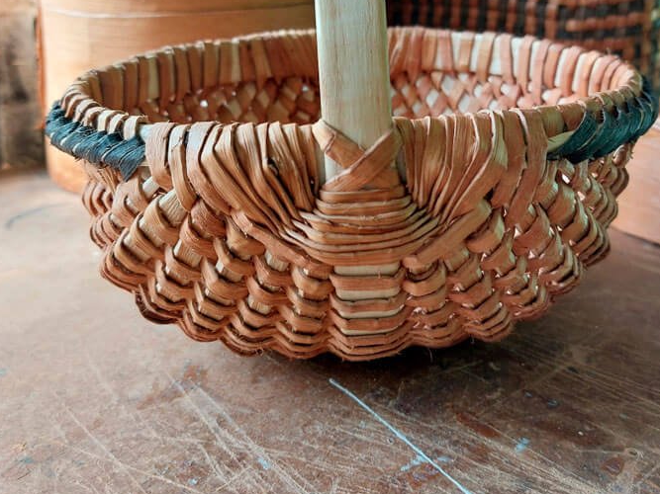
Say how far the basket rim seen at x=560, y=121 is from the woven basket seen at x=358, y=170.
3.2 inches
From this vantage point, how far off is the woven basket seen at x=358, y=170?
14.5 inches
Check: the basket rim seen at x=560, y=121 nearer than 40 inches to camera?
yes
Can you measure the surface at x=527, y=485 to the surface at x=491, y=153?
4.9 inches
